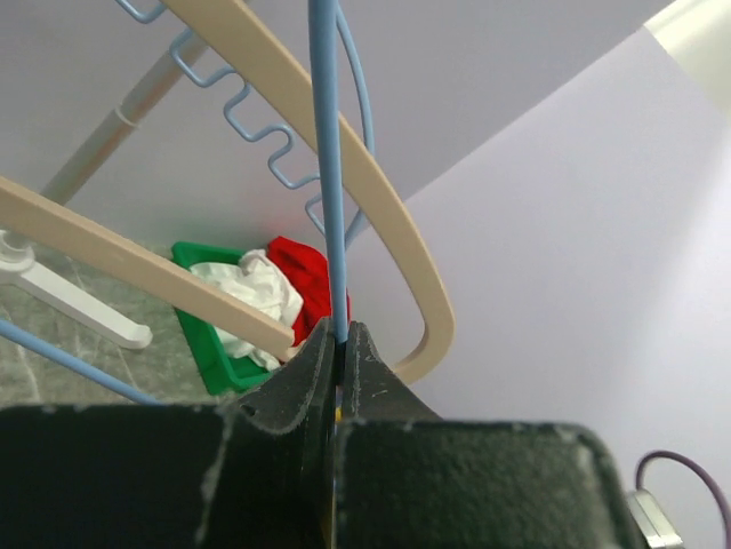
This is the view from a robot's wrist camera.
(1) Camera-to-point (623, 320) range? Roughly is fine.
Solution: 0.81 m
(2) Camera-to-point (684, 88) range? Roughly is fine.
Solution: 0.80 m
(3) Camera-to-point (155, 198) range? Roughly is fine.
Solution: 0.67 m
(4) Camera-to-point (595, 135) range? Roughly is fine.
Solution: 0.86 m
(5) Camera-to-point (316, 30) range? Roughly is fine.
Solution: 0.08 m
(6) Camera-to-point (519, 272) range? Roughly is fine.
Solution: 0.90 m
